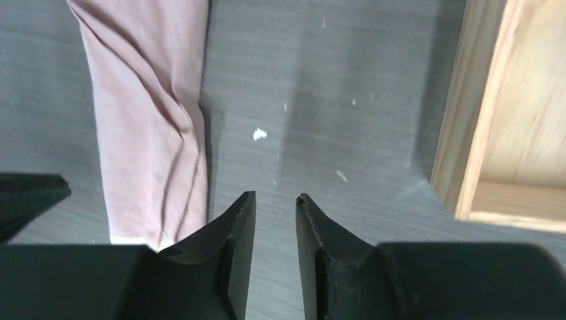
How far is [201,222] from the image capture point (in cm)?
23.2

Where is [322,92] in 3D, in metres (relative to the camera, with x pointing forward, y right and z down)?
(0.187, 0.028, -0.046)

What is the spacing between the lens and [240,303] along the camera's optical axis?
0.10m

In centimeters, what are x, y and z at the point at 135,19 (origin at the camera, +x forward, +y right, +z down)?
(20.1, -10.2, -10.2)

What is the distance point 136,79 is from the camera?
0.657 feet

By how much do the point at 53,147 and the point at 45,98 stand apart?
0.04m

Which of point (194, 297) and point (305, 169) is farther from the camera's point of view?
point (305, 169)

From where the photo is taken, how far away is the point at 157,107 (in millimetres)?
204

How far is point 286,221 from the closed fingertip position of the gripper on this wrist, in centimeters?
7.8

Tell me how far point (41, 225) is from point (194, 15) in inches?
10.33

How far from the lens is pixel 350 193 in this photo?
20.3 centimetres

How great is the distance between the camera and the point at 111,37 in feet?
0.64

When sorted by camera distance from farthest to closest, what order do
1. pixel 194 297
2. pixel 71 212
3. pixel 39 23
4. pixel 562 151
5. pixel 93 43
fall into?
1. pixel 71 212
2. pixel 39 23
3. pixel 93 43
4. pixel 562 151
5. pixel 194 297

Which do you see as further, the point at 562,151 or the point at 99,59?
the point at 99,59

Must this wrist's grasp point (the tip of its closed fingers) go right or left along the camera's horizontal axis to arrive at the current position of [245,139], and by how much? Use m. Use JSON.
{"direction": "left", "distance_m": 0.021}

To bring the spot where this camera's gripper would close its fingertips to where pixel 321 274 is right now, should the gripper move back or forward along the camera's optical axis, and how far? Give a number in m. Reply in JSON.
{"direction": "back", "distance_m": 0.079}

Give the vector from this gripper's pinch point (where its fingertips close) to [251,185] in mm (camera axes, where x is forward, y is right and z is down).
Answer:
(70, -18, -1)

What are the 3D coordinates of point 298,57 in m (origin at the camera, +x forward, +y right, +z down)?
(0.184, 0.012, -0.068)

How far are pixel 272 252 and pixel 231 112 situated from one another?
115 millimetres

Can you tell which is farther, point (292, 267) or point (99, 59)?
point (292, 267)

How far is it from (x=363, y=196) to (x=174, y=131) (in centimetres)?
14.2

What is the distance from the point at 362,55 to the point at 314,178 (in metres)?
0.09

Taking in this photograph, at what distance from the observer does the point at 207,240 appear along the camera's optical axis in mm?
84

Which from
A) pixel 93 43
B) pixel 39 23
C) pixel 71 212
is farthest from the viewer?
pixel 71 212

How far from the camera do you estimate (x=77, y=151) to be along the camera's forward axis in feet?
0.81

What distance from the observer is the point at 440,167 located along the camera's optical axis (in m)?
0.17

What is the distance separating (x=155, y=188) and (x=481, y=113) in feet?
0.71
